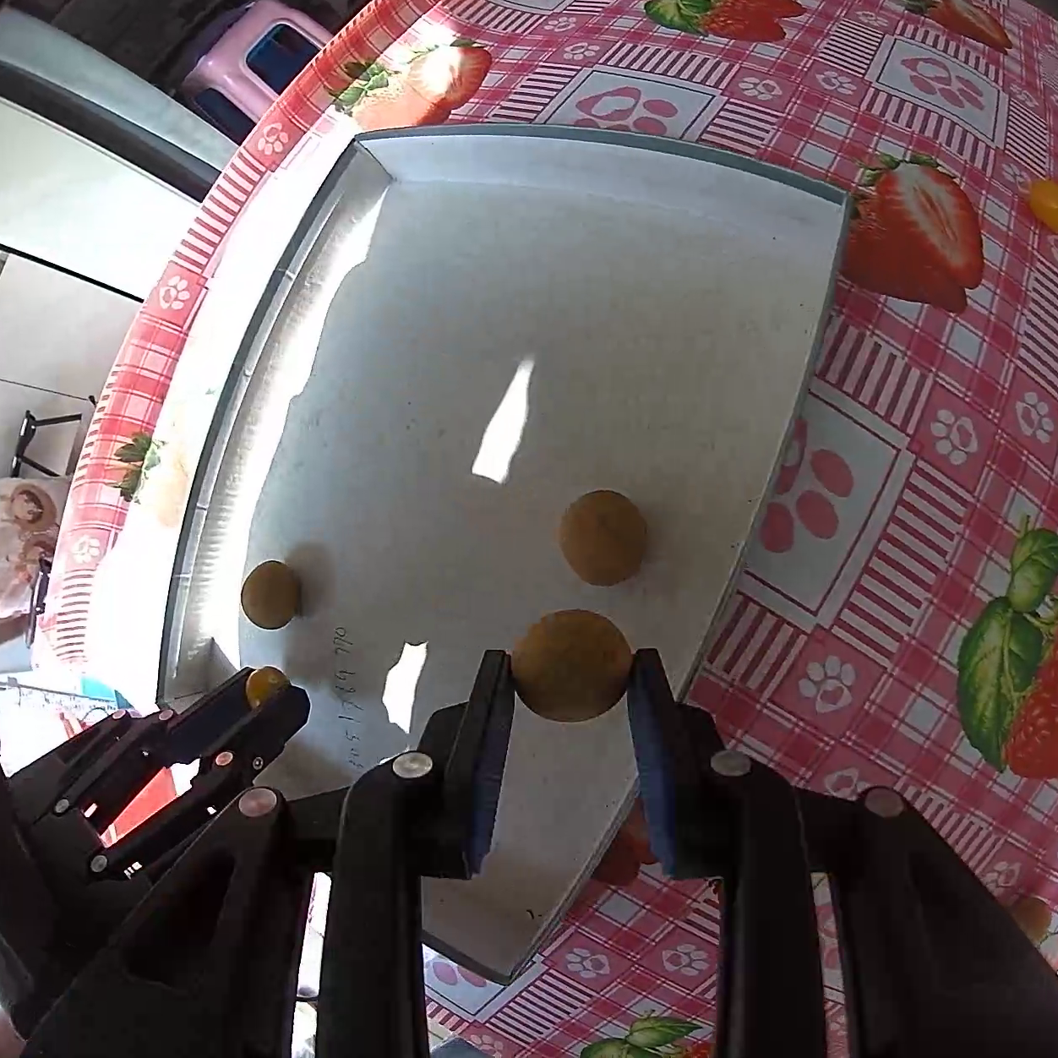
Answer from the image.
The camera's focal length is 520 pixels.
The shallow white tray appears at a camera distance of 0.170 meters.
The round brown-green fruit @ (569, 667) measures 0.026 meters across.
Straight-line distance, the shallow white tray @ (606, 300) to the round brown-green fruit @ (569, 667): 0.127 meters.
